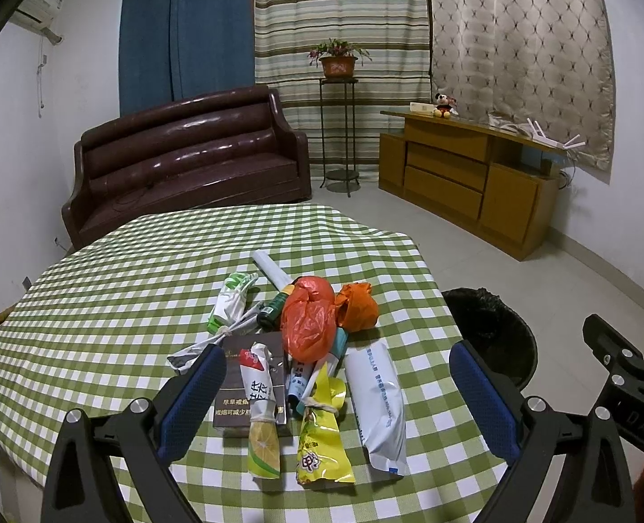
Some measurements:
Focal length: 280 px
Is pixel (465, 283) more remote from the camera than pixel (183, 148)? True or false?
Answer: False
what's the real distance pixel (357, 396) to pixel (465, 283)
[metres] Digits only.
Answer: 1.18
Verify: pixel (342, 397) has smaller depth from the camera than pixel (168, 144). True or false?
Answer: True
